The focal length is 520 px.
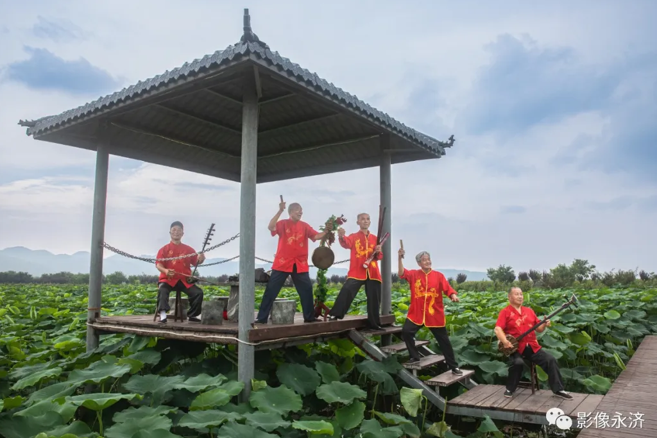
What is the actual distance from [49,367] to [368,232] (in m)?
4.20

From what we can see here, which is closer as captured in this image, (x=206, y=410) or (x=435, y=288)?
(x=206, y=410)

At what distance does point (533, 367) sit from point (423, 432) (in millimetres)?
1389

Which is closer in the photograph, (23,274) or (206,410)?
(206,410)

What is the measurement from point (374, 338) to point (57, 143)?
18.6 feet

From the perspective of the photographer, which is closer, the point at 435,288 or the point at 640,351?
the point at 435,288

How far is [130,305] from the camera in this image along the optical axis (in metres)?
12.3

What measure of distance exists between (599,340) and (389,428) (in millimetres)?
6761

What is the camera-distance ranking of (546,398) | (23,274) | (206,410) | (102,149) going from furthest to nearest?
1. (23,274)
2. (102,149)
3. (546,398)
4. (206,410)

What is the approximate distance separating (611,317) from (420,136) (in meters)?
5.15

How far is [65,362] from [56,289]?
50.9ft

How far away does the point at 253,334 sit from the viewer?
5.11 metres

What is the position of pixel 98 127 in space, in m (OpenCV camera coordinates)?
(-3.11, -1.24, 6.94)

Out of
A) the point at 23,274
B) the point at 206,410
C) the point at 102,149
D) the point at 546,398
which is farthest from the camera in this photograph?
the point at 23,274

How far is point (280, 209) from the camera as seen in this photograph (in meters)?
5.97

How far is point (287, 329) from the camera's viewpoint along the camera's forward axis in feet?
18.1

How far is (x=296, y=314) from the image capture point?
7871 mm

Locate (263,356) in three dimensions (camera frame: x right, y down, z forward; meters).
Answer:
(-0.78, 1.64, 6.14)

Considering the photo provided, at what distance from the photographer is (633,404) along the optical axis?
17.0ft

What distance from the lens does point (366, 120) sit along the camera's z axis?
6290 mm

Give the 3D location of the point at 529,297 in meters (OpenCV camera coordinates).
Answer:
(4.52, 1.78, 11.69)

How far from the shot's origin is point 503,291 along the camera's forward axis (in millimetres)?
16655

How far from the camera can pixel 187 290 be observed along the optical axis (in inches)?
251
